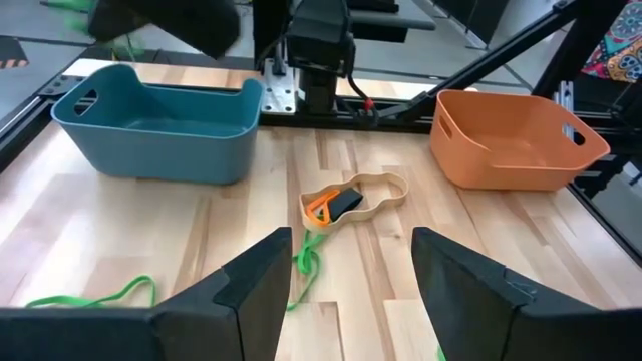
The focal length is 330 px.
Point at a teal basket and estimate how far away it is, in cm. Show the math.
Location: (175, 134)
Endpoints: (51, 112), (254, 135)
Size in the image = √((254 - 51)² + (135 - 112)²) = 204 px
True size ≈ 20.1 cm
Distance = focal length · true size / size in the image = 330 · 20.1 / 204 = 32.5 cm
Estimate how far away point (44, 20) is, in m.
2.697
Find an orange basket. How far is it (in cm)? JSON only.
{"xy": [503, 146], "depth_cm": 52.0}
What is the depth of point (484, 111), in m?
0.502
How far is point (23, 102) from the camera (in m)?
0.427
